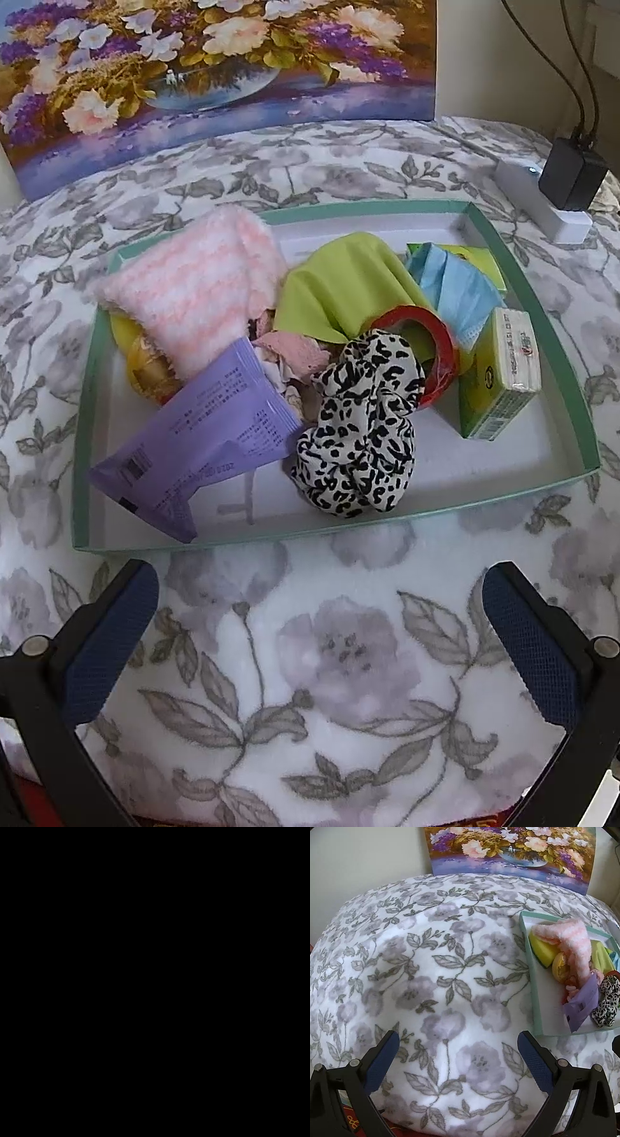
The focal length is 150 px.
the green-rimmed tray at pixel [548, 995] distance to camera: 0.20 m
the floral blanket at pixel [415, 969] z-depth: 0.24 m
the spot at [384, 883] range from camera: 0.46 m
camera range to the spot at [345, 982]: 0.25 m
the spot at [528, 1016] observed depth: 0.20 m
